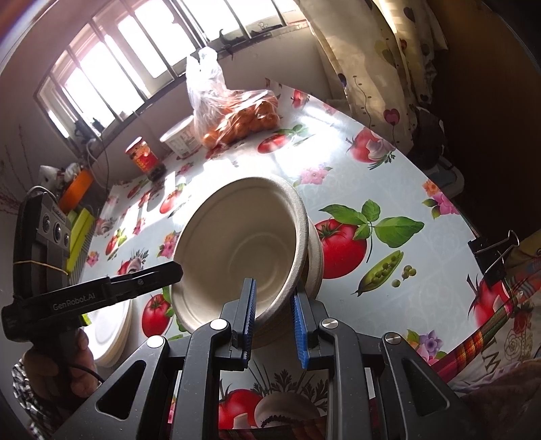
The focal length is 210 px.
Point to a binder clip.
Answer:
(490, 250)

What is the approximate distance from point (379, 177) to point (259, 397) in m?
0.27

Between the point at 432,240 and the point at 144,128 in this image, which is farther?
the point at 144,128

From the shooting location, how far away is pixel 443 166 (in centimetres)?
51.9

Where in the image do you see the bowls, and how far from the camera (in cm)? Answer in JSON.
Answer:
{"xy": [243, 244], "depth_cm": 19.4}

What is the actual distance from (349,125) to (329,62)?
0.44 m

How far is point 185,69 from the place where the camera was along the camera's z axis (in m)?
0.53

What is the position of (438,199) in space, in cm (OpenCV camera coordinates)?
(18.0, -3.3, 16.8)

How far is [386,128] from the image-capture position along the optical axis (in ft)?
1.33

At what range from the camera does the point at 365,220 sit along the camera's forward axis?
0.20 m

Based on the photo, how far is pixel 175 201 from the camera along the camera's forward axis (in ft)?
1.31

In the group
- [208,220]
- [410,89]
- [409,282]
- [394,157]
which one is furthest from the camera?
[410,89]

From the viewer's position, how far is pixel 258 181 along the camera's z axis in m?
0.16

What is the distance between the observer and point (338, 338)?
0.07 meters

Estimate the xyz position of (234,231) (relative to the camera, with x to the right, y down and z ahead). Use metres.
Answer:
(-0.033, 0.001, 0.193)

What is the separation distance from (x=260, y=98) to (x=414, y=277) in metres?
0.45

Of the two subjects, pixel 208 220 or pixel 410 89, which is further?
pixel 410 89

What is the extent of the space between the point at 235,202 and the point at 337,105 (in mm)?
662

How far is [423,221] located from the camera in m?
0.17
